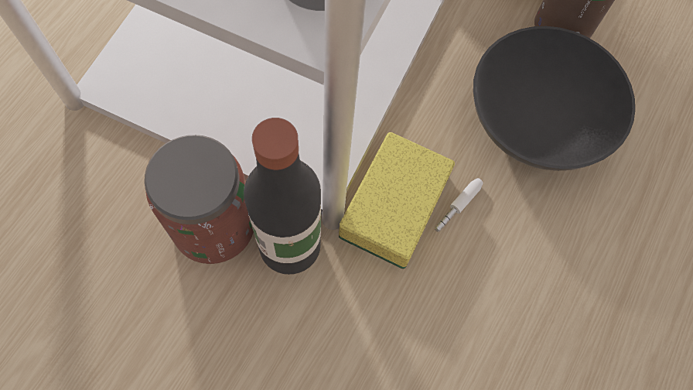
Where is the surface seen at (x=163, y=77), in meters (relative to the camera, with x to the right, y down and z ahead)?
(-0.191, -0.122, 0.685)

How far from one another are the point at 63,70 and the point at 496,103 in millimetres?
437

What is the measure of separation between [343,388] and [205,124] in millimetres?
292

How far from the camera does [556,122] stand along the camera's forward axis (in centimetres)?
69.7

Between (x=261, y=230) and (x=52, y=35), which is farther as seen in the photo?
(x=52, y=35)

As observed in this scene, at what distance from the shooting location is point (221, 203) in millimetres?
521

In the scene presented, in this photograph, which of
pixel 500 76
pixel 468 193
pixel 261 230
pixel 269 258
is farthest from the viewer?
pixel 500 76

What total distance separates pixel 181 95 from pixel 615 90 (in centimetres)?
44.6

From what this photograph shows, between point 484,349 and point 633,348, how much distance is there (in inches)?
5.55

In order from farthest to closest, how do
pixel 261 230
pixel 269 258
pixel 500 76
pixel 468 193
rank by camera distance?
pixel 500 76, pixel 468 193, pixel 269 258, pixel 261 230

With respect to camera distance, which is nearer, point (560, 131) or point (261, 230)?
point (261, 230)

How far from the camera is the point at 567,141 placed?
68.8 centimetres

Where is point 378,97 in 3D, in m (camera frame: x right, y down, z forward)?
(0.034, -0.102, 0.686)

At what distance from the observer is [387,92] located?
68.9 centimetres

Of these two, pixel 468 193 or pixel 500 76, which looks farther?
pixel 500 76

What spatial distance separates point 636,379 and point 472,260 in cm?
18.2

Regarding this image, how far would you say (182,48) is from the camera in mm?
699

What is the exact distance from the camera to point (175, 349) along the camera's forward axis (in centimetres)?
59.9

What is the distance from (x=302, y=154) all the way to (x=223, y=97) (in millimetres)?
104

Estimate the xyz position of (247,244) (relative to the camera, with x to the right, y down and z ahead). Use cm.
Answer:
(-9.6, 4.8, 63.8)

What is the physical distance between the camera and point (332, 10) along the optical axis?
332 mm

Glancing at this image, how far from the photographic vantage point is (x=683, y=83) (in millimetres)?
725

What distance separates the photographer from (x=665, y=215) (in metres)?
0.667
